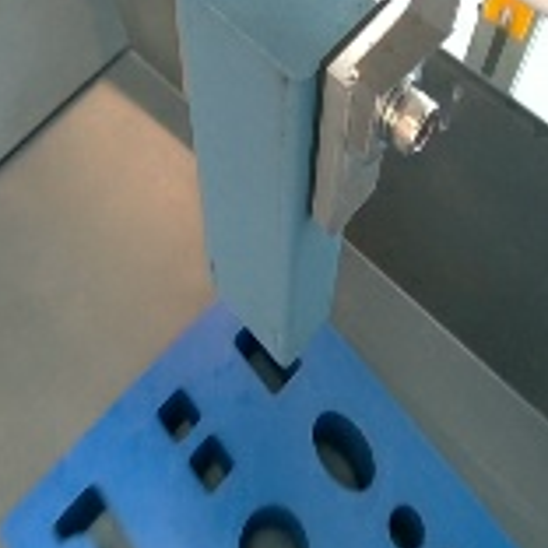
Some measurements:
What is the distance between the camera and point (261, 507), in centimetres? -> Close to 34.3 cm.
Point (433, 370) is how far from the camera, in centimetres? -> The depth is 44.1 cm.
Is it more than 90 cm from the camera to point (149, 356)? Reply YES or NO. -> NO
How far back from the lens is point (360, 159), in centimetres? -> Close to 12.2 cm.
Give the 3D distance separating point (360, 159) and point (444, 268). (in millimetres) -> Close to 331 mm.
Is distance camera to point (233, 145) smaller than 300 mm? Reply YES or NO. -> YES
